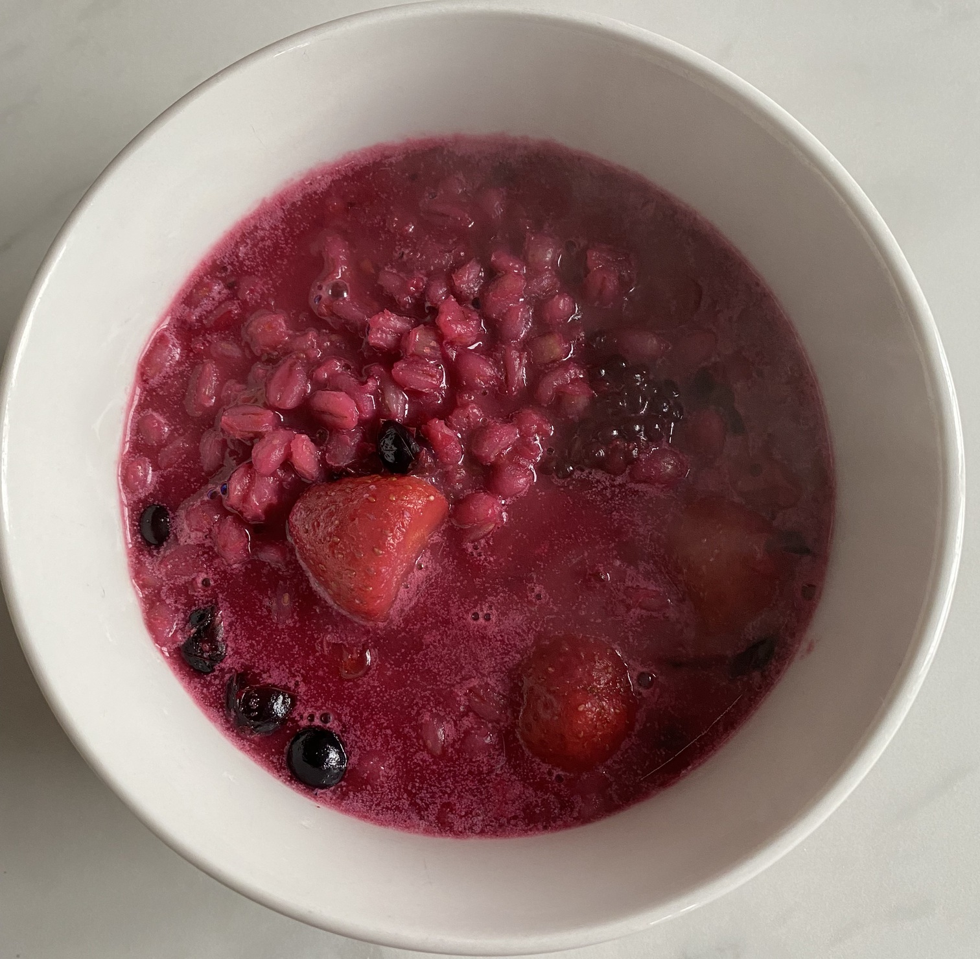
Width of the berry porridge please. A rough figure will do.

12 cm.

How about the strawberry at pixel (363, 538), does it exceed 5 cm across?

No.

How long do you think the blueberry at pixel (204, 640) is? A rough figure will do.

1 cm.

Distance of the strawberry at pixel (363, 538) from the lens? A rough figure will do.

22 cm.

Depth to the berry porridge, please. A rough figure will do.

24 cm.

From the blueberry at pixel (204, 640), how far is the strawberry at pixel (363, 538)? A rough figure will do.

3 cm.

